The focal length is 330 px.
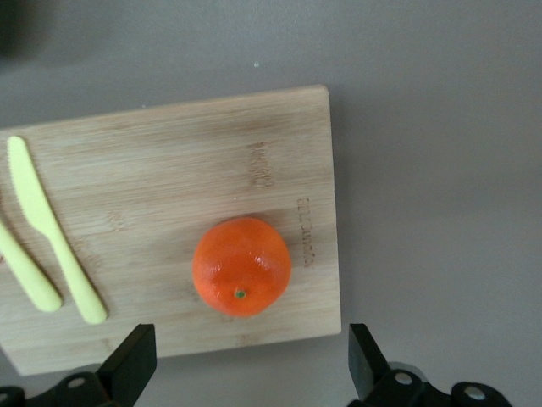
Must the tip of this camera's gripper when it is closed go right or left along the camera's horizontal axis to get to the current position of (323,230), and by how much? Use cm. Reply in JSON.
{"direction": "right", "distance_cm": 5.3}

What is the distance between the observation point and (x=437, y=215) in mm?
298

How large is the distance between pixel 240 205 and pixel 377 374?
0.580ft

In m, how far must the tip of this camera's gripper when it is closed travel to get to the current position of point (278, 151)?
0.137

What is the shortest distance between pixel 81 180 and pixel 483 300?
0.399m

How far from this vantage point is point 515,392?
40.7 cm

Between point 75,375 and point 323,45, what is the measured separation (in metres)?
0.236

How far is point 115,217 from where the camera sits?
0.264 meters

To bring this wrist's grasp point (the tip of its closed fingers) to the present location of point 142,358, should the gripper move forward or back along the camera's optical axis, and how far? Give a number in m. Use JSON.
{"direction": "back", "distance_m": 0.028}

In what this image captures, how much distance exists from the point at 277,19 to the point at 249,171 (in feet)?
0.356

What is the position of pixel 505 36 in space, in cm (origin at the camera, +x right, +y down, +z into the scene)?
(17.1, -12.5, 24.0)

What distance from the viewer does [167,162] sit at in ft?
0.815

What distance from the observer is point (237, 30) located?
0.227 meters

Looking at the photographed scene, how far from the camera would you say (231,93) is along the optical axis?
0.243 m

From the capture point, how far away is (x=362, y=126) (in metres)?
0.260

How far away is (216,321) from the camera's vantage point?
0.316 metres

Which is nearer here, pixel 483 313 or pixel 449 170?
pixel 449 170

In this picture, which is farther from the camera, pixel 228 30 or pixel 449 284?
pixel 449 284

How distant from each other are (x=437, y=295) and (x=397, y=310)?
0.043m

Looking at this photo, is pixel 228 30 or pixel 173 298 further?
pixel 173 298

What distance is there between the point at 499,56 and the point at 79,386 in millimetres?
320

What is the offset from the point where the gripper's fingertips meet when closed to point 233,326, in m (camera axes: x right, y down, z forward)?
(-0.029, 0.053, 0.155)

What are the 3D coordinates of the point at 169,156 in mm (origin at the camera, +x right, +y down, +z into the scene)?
(-78, -38, 247)

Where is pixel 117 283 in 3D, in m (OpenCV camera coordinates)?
(-0.139, 0.068, 0.291)

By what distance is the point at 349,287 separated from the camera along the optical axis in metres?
0.324

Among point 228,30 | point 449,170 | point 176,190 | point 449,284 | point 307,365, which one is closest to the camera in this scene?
point 228,30

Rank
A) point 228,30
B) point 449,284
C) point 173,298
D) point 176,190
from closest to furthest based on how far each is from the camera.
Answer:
point 228,30
point 176,190
point 173,298
point 449,284
